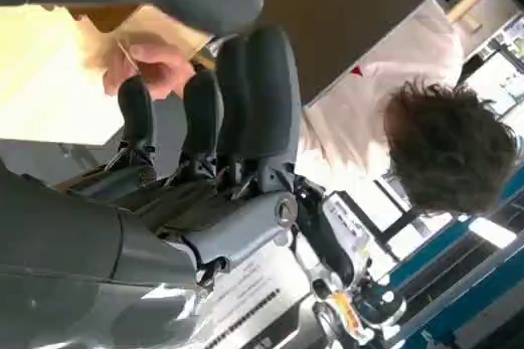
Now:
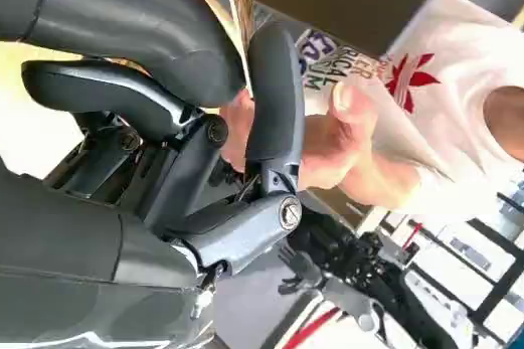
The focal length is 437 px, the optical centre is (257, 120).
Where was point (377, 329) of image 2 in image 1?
[289, 244]
